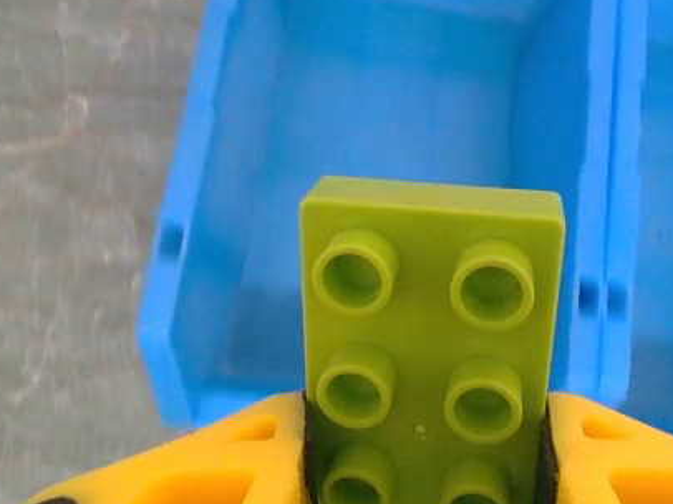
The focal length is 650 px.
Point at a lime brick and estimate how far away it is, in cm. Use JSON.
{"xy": [430, 322], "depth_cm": 7.9}
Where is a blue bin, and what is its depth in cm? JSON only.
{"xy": [612, 123], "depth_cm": 24.3}
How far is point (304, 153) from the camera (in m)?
0.34
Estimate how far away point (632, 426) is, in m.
0.08
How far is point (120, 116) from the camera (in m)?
0.33
